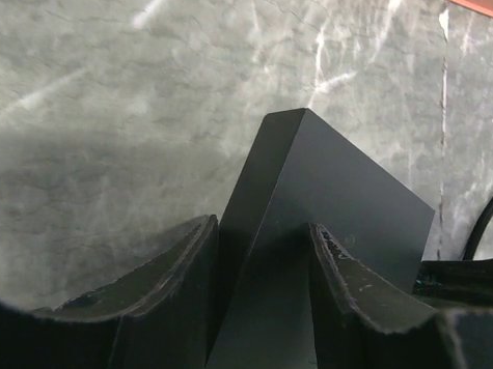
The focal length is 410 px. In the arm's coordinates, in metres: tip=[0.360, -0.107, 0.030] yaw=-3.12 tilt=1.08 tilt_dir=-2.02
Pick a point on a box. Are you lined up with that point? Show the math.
Box: pixel (315, 193)
Spot straight below the gripper: (265, 232)
Offset right in the picture ~ 0.016 m
Offset up in the picture ~ 0.015 m
Picture right, in the arm's axes = (cos(yaw), sin(yaw)) = (cos(-3.12), sin(-3.12)) = (-1.000, -0.022)
Picture up, in the arm's axes = (-sin(yaw), cos(yaw)) = (0.022, -1.000)
Move = offset right * picture right + offset up * picture up = 0.016 * (-1.000, -0.022) + 0.015 * (0.022, -1.000) = (-0.016, -0.015) m
Target = tip + move = (0.360, -0.107) + (-0.016, -0.015) = (0.344, -0.122) m
Distance to move = sqrt((-0.016)**2 + (-0.015)**2) = 0.022 m
Lined up (within 0.02 m)? 0.022 >= 0.02, so no
